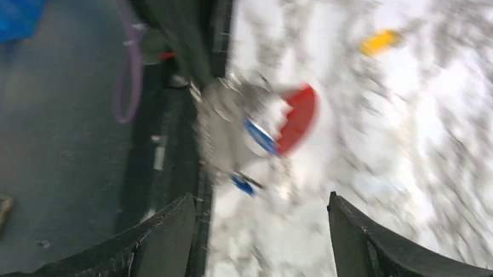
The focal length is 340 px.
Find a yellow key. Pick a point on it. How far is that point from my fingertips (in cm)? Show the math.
Where the fingertips would meet: at (261, 203), depth ~ 14.9 cm
Yellow key: at (385, 38), depth ~ 44.8 cm
Ahead = object depth - fingertip depth = 44.8 - 14.9 = 29.9 cm
Right of the fingertips ~ 15.5 cm
Down from the fingertips ~ -18.2 cm
Distance = sqrt(ahead**2 + right**2 + down**2) = sqrt(29.9**2 + 15.5**2 + (-18.2)**2) = 38.3 cm
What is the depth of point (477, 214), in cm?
35.7
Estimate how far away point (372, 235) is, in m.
0.097
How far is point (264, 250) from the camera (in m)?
0.413
